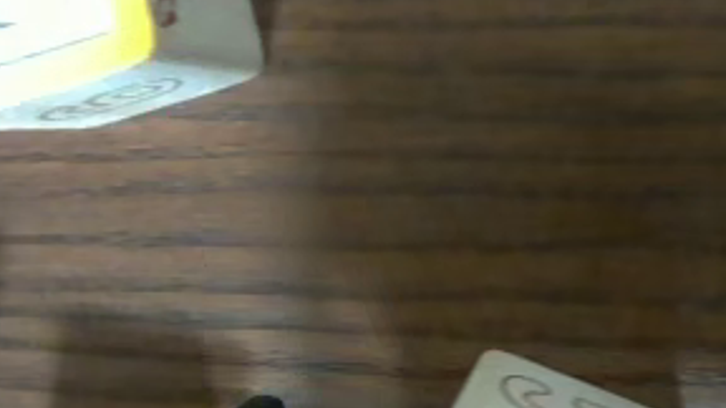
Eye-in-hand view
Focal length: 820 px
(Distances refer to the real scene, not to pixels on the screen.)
[request] For the log: distance between point 646,230 and point 485,389?
[reply] Just about 3 cm.
[request] What is the Euclidean distance between point 144,109 and point 500,240?
[reply] That's roughly 5 cm.
[request] Find the distance between point 1,94 and the camera.
[reply] Its depth is about 10 cm.
